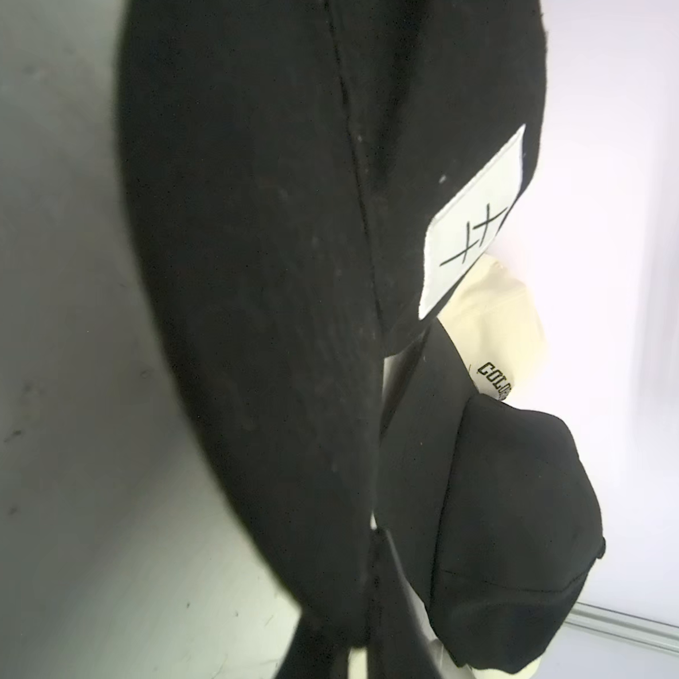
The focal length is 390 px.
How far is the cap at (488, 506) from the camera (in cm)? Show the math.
Physical span ≈ 19.3 cm
Opposite edges: (416, 365), (554, 633)
Span in pixels = sqrt((554 - 416)^2 + (633 - 365)^2) = 301 px
Distance = focal length * physical span / span in pixels = 390 * 19.3 / 301 = 25.0 cm
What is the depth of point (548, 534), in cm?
25.3
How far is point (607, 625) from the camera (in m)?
0.682
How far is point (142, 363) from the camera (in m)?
0.103
